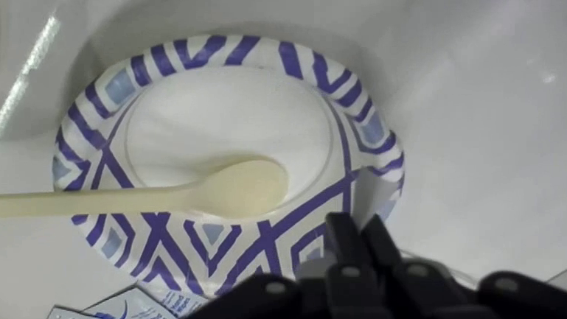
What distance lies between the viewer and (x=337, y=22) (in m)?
0.23

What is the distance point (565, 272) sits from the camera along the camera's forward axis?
1.186 feet

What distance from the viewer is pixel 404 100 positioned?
0.26 metres

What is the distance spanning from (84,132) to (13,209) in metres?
0.05

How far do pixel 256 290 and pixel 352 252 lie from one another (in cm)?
3.3

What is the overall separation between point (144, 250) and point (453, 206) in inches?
6.96

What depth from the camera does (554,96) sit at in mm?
272

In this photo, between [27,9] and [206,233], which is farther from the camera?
[206,233]

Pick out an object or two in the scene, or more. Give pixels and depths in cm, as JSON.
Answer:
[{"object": "blue-and-white bowl", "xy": [218, 54], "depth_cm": 19.7}, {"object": "cream spoon", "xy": [245, 189], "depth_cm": 28.2}]

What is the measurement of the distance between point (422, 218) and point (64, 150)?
0.20m

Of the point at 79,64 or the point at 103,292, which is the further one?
the point at 103,292

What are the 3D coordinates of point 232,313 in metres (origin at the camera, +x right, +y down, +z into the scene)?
(-0.010, 0.031, 0.109)

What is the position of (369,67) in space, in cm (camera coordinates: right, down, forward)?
(3.9, -4.1, 24.9)

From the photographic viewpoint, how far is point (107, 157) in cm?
24.4

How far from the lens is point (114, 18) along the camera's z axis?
0.725ft

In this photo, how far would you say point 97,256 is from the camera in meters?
0.32

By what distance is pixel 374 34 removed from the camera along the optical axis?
23.9 cm

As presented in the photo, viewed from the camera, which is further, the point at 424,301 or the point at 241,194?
the point at 241,194
